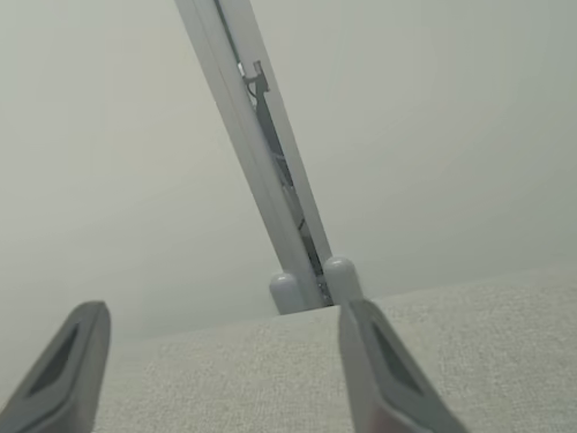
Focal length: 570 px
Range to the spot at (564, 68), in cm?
59.5 centimeters.
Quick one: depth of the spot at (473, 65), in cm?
60.1 centimeters.
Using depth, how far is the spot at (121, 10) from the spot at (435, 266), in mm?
469 millimeters.
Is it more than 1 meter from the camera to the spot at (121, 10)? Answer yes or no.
No.
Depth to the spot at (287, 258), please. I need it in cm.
73.0 centimeters.
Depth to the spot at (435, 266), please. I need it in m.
0.724 meters.
